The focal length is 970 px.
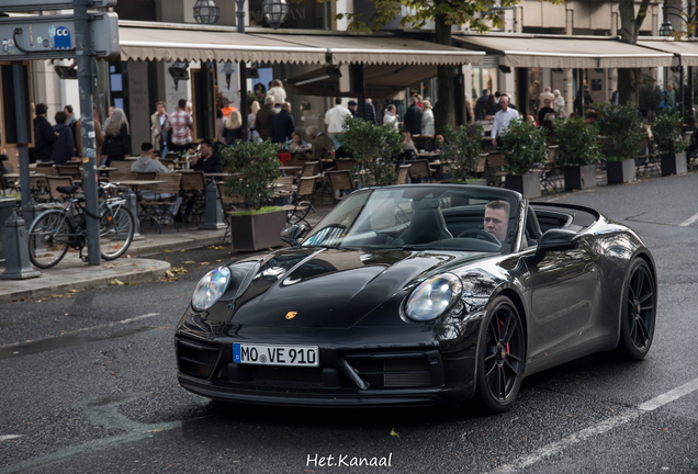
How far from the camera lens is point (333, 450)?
4578 millimetres

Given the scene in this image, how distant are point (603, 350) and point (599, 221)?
0.95m

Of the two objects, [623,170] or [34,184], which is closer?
[34,184]

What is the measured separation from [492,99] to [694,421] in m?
26.2

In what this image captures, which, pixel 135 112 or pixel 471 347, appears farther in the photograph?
pixel 135 112

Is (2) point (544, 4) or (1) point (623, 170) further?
(2) point (544, 4)

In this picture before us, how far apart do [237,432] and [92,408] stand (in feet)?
3.68

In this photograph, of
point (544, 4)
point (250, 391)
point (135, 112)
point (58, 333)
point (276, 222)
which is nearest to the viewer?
point (250, 391)

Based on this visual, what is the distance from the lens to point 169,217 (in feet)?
53.4

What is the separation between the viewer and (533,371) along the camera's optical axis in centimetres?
551

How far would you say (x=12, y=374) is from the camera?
6.64 m

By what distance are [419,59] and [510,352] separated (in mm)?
15225

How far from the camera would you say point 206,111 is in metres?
20.0

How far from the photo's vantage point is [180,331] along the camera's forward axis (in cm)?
523

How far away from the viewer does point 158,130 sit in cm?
2378

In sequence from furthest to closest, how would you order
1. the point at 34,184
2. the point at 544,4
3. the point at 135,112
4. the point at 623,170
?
1. the point at 544,4
2. the point at 135,112
3. the point at 623,170
4. the point at 34,184

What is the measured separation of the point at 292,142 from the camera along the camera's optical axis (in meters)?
21.2

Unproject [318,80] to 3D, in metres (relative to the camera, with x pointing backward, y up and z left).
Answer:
(-23.03, 3.72, 0.72)

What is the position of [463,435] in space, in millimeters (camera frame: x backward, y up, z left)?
(-4812, -986, -571)

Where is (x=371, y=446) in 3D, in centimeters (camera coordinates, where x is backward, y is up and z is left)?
(-462, -100, -11)

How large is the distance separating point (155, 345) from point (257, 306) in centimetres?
265

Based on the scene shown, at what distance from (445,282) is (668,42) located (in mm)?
29482

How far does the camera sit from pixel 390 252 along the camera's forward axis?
5629 millimetres
